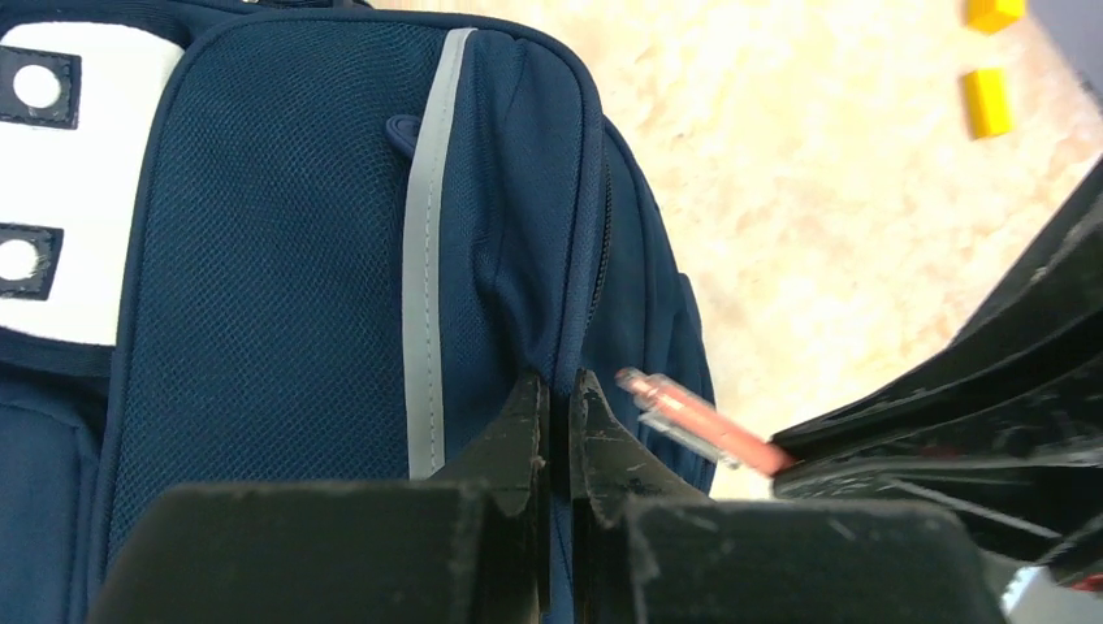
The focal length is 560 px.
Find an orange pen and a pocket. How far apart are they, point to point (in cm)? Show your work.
Orange pen: at (683, 416), depth ~ 18.1 cm
Pocket: at (47, 442), depth ~ 15.1 cm
Difference in the image plane ~ 17.9 cm
Depth difference = 18.1 - 15.1 = 3.0 cm
Total distance = sqrt(difference in the image plane**2 + depth difference**2) = sqrt(17.9**2 + 3.0**2) = 18.1 cm
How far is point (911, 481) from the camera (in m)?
0.17
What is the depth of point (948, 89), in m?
0.43
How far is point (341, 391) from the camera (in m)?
0.15
